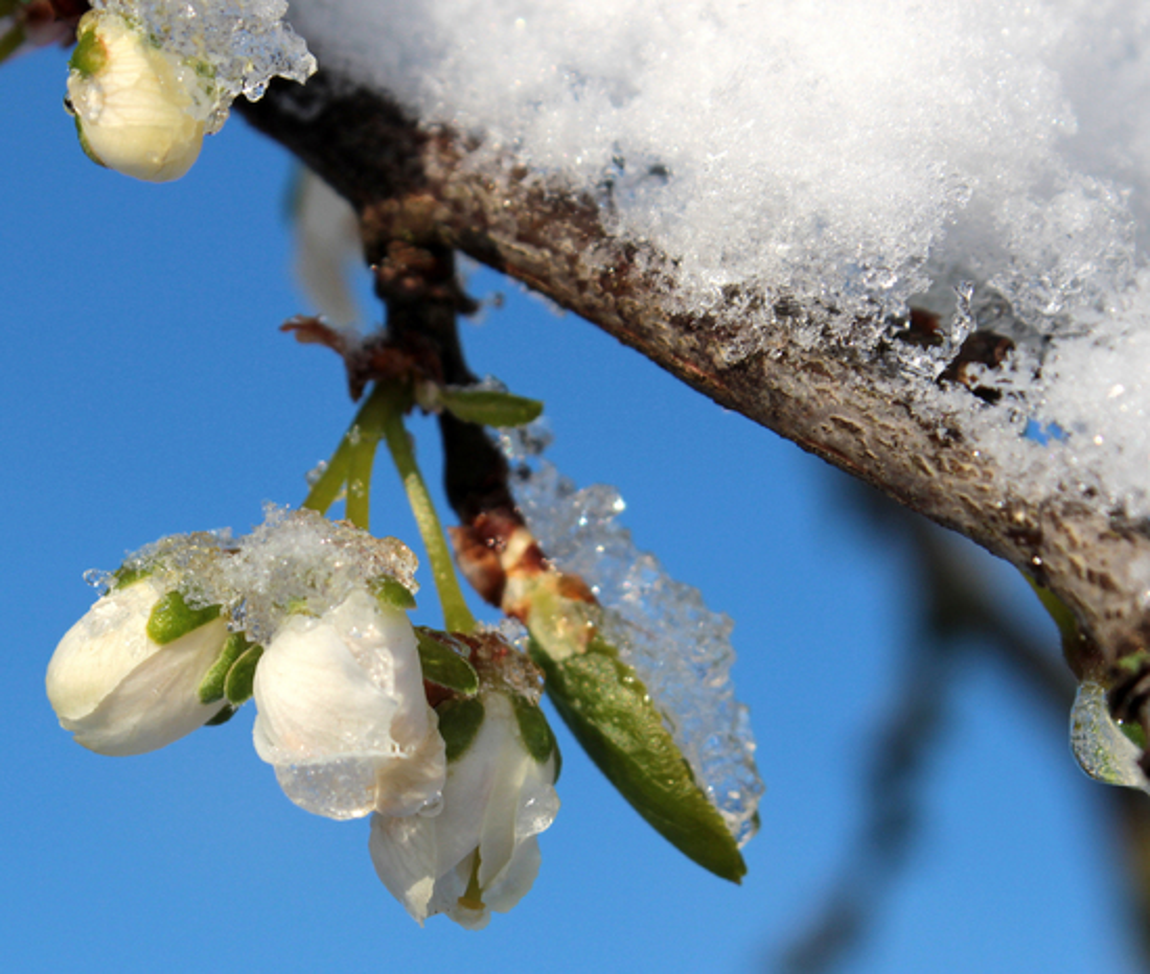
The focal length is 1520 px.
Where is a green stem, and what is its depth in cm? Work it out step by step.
Position in the image: (423, 513)
Edge pixels: (379, 387), (465, 632)
Apparent size = √((465 - 379)² + (632 - 387)²) = 260 px
Real size ≈ 1.2 cm
Depth = focal length × real size / apparent size = 1520 × 1.2 / 260 = 7.0 cm
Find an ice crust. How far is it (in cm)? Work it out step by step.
Position in the image: (647, 625)
Edge pixels: (521, 433), (755, 826)
Apparent size = √((755 - 521)² + (826 - 433)²) = 457 px
Real size ≈ 2.0 cm
Depth = focal length × real size / apparent size = 1520 × 2.0 / 457 = 6.7 cm
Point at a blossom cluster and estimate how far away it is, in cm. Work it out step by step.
Position in the image: (327, 699)
Edge pixels: (105, 582), (553, 816)
Apparent size = √((553 - 105)² + (816 - 582)²) = 505 px
Real size ≈ 2.0 cm
Depth = focal length × real size / apparent size = 1520 × 2.0 / 505 = 6.0 cm
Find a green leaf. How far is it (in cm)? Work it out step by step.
Position in the image: (638, 753)
Edge pixels: (534, 640), (737, 880)
Apparent size = √((737 - 534)² + (880 - 640)²) = 314 px
Real size ≈ 1.3 cm
Depth = focal length × real size / apparent size = 1520 × 1.3 / 314 = 6.3 cm
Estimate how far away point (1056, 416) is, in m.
0.05
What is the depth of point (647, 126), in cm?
6.2
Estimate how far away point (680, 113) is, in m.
0.06
